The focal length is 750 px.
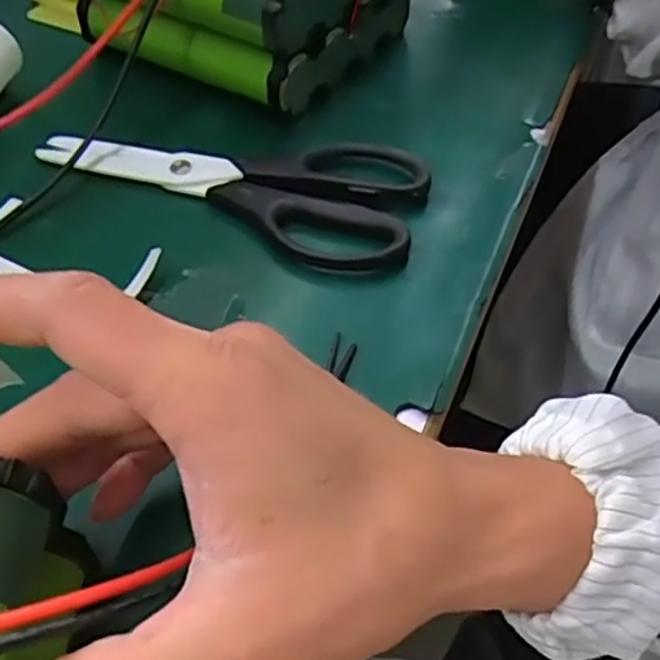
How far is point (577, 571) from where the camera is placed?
201 millimetres

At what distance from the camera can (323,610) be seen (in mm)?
160

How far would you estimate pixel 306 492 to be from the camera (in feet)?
0.544

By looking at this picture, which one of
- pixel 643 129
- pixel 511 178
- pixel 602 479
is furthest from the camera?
pixel 643 129

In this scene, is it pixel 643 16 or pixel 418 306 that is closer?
pixel 418 306

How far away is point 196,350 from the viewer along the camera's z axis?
17.1 centimetres

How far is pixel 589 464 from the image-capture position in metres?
0.214

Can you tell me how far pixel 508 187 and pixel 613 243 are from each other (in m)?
0.261

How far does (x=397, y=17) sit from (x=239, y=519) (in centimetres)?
37.3

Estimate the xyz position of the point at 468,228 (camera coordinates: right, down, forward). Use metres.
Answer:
(0.065, -0.047, 0.344)

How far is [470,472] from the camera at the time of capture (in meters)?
0.198

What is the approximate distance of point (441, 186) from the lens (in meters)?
0.364

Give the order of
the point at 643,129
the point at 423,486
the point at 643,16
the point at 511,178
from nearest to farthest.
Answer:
the point at 423,486 < the point at 511,178 < the point at 643,16 < the point at 643,129

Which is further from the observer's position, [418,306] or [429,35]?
[429,35]

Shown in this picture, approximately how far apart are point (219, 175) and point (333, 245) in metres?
0.067

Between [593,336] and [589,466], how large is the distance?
0.407 m

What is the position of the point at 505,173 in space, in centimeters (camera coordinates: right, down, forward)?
(8.7, -7.8, 36.7)

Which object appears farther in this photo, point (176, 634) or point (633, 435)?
point (633, 435)

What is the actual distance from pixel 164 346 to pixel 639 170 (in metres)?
0.537

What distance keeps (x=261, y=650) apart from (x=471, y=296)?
19.6 cm

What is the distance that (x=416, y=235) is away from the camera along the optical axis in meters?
0.341

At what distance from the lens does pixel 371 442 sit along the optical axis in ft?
0.599

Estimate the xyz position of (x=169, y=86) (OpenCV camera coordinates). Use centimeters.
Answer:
(-9.0, -13.8, 43.0)
